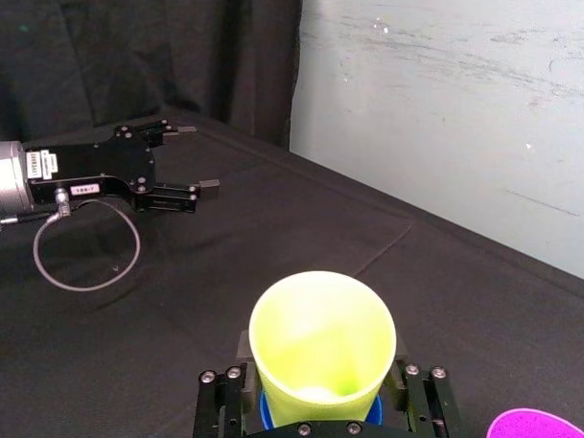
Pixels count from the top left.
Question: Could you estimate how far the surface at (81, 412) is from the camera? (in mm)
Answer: It's about 267 mm away.

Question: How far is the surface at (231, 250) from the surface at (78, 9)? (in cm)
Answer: I'd say 52.4 cm.

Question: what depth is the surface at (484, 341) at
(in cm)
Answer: Maybe 33.6 cm.

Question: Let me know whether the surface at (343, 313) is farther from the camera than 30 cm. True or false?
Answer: False

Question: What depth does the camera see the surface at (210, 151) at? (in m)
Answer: 0.655 m from the camera.

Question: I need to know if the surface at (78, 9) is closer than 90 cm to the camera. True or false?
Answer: True

